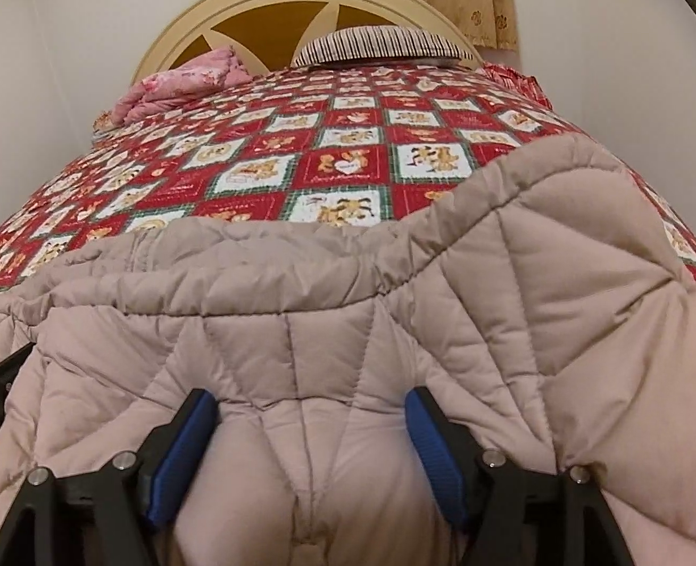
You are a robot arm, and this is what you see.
Compare the depth of the spot at <400, 62> and the spot at <344, 135>. Which is farther?
A. the spot at <344, 135>
B. the spot at <400, 62>

B

Compare the depth of the spot at <470, 452> and the spot at <402, 355>. Which is farther?
A. the spot at <470, 452>
B. the spot at <402, 355>

B

Compare the depth of the spot at <451, 555> and the spot at <360, 178>. Which is farther?
A. the spot at <360, 178>
B. the spot at <451, 555>

A

Estimate depth: the spot at <551, 435>.
A. 15.3 cm
B. 8.5 cm

B

From the spot at <402, 355>, how far is the spot at <451, 555>?
A. 7.5 cm
B. 16.0 cm

A

Measure how far the spot at <400, 62> and the spot at <470, 452> are from each other.
A. 66.9 cm
B. 117.7 cm

B

